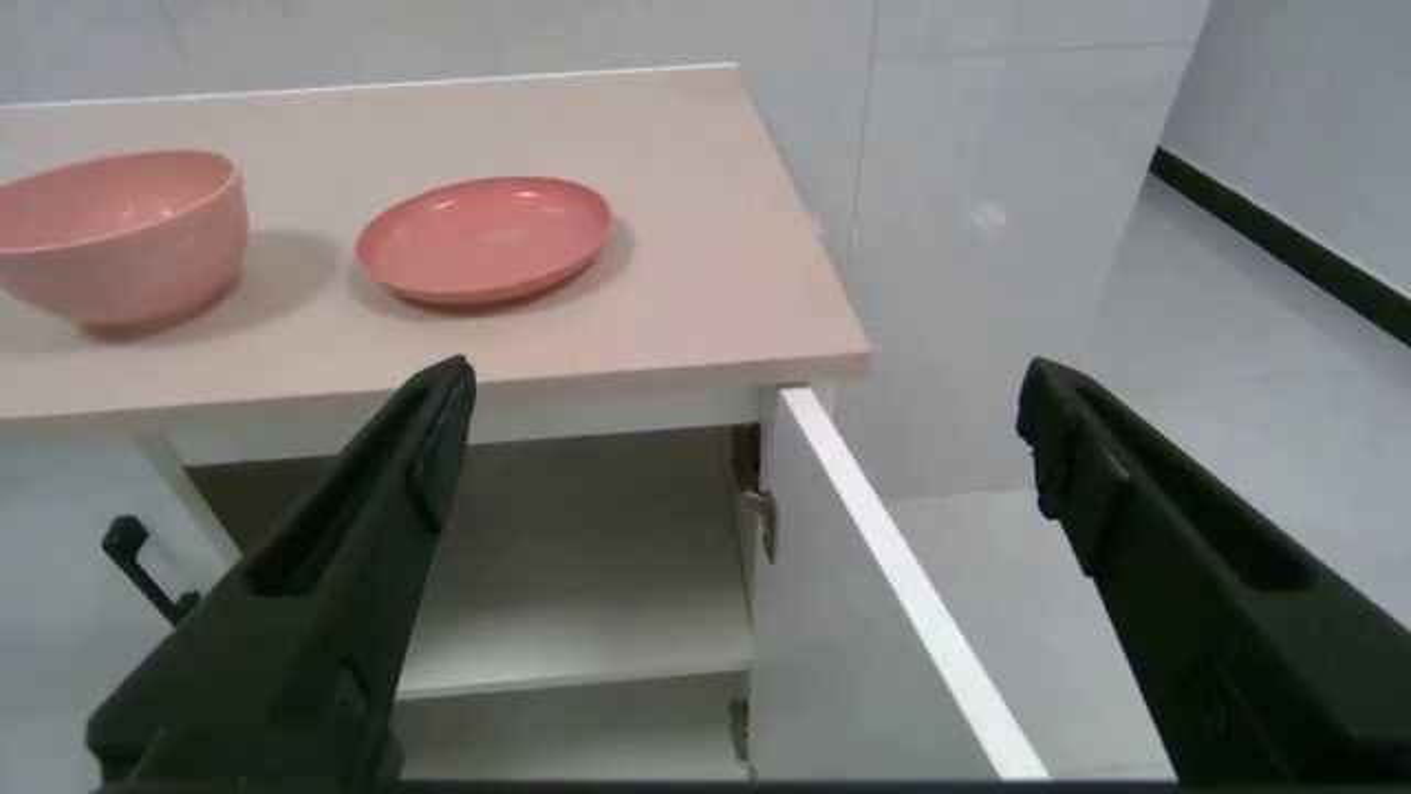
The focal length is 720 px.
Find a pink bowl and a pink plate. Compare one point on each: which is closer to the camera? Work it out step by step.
Pink bowl: at (155, 276), depth ~ 40.5 cm
Pink plate: at (477, 243), depth ~ 50.3 cm
Depths: 40.5 < 50.3
Answer: pink bowl
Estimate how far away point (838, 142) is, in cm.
94.9
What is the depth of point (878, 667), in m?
0.329
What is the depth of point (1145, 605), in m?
0.089
